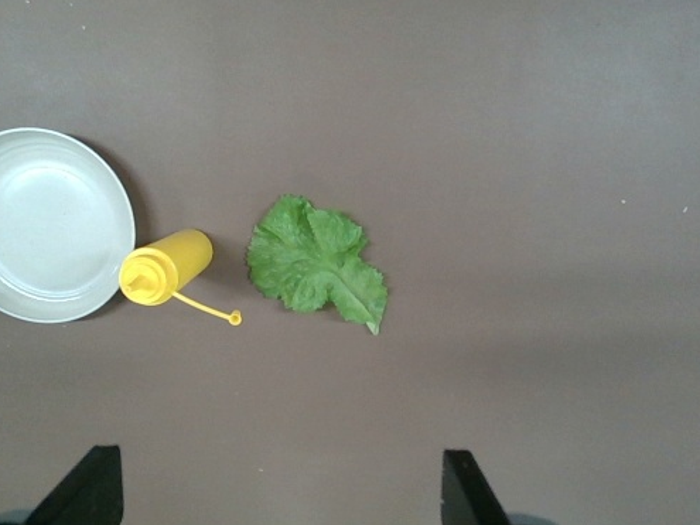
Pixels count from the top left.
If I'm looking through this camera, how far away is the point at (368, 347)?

59.6 cm from the camera.

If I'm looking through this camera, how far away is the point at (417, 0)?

52.8 cm from the camera.

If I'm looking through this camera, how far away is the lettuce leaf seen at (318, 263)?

56.2 cm from the camera.

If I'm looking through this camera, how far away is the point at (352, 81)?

54.1 cm from the camera.

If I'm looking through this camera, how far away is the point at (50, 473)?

61.4 cm from the camera.

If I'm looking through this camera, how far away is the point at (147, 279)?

41.7 cm from the camera.

